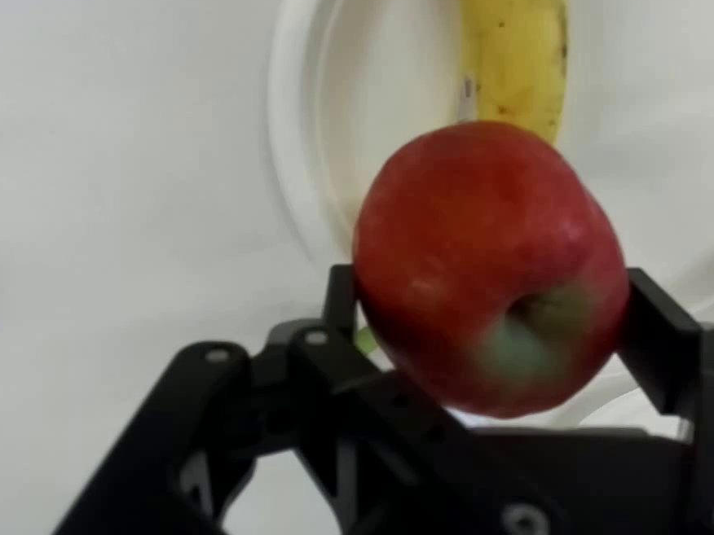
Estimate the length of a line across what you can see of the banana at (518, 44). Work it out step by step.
Actual size ≈ 3.3 cm
Opposite edges: (462, 48), (567, 42)
Size in pixels = √((567 - 462)² + (48 - 42)²) = 105 px
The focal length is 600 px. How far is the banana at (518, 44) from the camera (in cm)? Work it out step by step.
Depth = focal length · actual size / size in pixels = 600 · 3.3 / 105 = 18.9 cm
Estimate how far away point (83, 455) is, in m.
0.32
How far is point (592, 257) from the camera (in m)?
0.13
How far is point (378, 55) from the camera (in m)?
0.21
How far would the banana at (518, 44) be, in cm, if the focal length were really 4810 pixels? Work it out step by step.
Depth = focal length · actual size / size in pixels = 4810 · 3.3 / 105 = 151.2 cm
